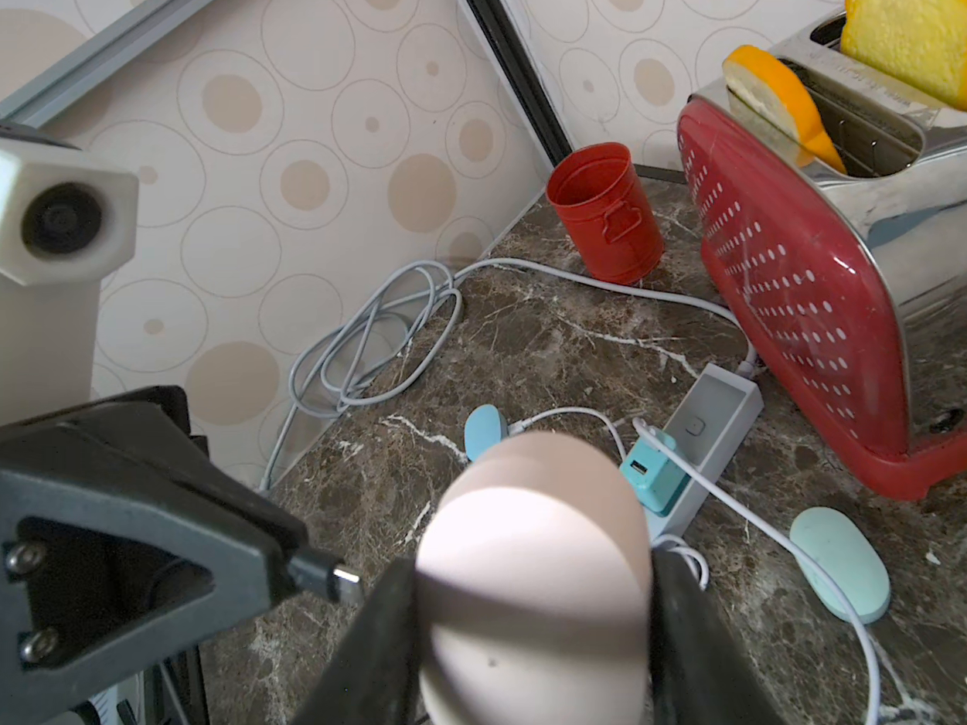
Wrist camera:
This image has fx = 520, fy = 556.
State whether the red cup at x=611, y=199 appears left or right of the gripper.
The red cup at x=611, y=199? right.

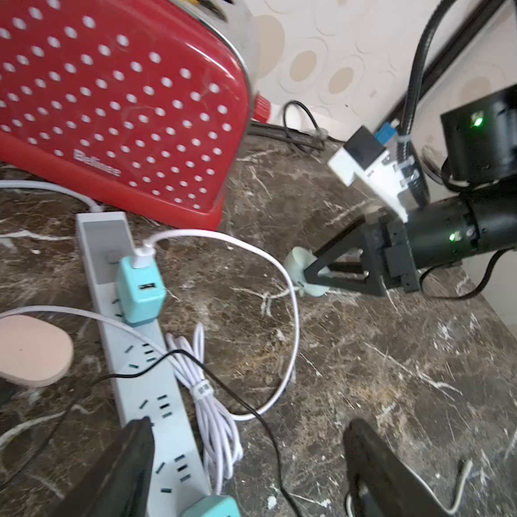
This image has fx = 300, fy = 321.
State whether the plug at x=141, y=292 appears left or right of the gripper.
The plug at x=141, y=292? left.

